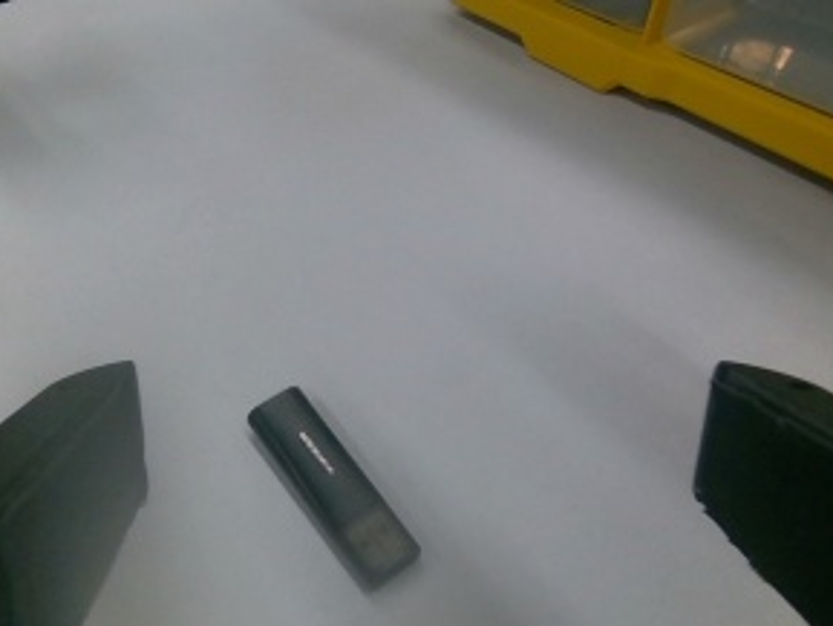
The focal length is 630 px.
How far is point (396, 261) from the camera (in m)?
0.23
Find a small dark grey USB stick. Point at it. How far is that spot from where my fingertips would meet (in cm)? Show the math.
Where the fingertips would meet: pixel (411, 382), depth ~ 11.2 cm
Small dark grey USB stick: pixel (332, 486), depth ~ 16.8 cm
Forward = object depth - fingertip depth = 16.8 - 11.2 = 5.6 cm
Right of the fingertips ~ -1.7 cm
Down from the fingertips ~ 3.1 cm
Distance = sqrt(forward**2 + right**2 + down**2) = sqrt(5.6**2 + (-1.7)**2 + 3.1**2) = 6.6 cm
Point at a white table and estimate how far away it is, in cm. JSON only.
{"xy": [474, 217], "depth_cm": 24.6}
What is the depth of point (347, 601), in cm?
15.6
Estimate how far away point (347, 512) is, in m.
0.16
